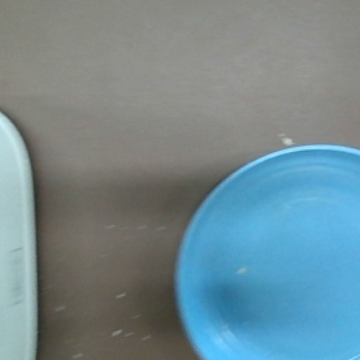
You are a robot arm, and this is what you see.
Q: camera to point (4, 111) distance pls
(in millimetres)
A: 376 mm
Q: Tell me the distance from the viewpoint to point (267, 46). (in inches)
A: 14.1 in
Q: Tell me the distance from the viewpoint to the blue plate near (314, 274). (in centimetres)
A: 36.6 cm
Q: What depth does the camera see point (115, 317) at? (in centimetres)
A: 38.8 cm
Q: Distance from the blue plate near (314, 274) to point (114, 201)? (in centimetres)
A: 15.9 cm
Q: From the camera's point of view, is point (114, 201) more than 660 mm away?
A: no
